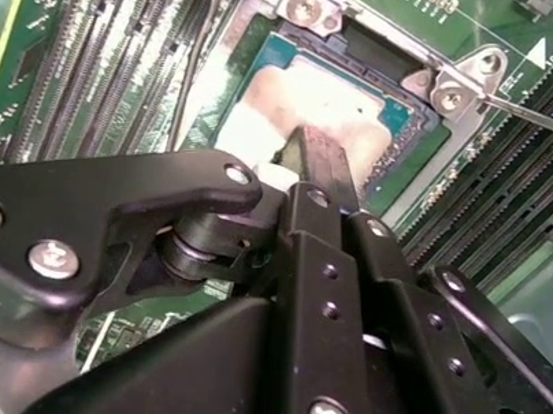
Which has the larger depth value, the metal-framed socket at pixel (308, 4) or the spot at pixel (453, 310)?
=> metal-framed socket at pixel (308, 4)
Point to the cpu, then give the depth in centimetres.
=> (300, 100), 14.6 centimeters
